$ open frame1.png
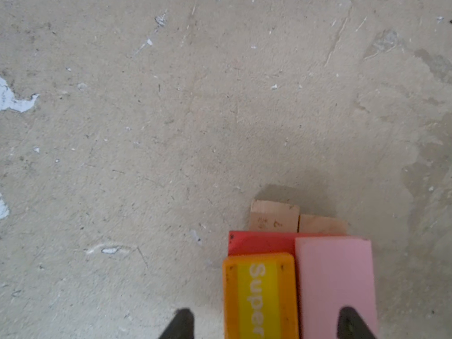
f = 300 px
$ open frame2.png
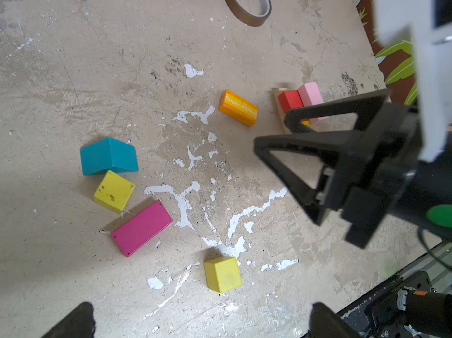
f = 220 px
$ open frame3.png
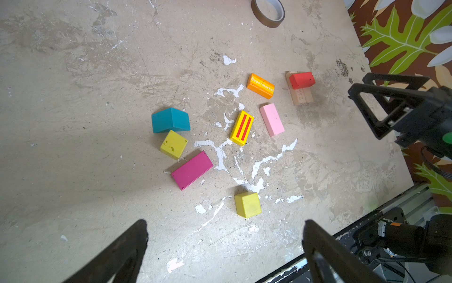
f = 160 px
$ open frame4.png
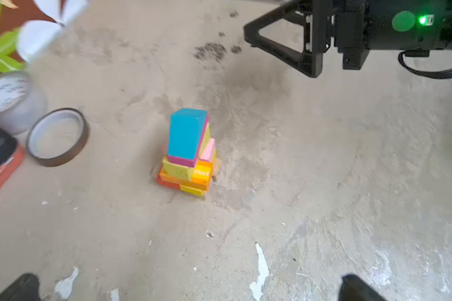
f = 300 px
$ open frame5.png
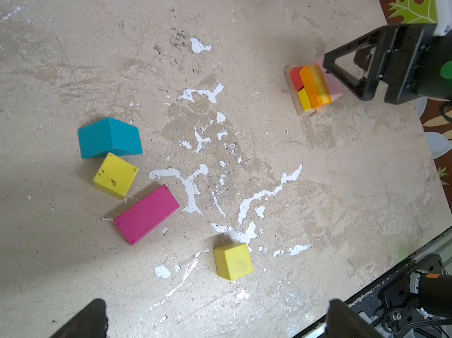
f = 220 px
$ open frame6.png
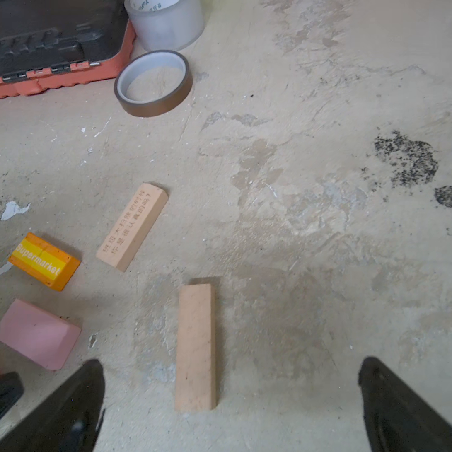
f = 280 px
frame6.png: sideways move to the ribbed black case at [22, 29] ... Left: 25 cm.
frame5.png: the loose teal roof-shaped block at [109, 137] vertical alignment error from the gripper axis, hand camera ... Up: 3 cm.
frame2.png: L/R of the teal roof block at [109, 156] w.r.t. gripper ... Left.
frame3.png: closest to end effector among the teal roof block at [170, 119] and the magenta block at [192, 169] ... The magenta block.
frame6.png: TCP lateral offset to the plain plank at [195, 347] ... Left: 2 cm.
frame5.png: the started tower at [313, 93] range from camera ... 33 cm.
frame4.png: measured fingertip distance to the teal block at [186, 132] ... 23 cm.
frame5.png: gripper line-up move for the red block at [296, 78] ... Right: 13 cm and up: 7 cm.
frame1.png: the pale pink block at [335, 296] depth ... 12 cm.
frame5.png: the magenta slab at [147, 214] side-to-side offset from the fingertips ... Left: 7 cm.
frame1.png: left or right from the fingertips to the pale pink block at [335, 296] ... Right.
